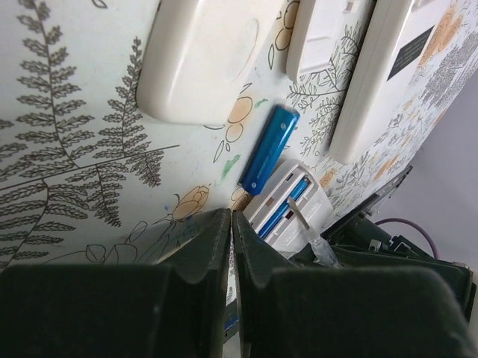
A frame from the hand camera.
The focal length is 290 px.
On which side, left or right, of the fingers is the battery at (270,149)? right
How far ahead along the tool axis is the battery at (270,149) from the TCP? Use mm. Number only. 12
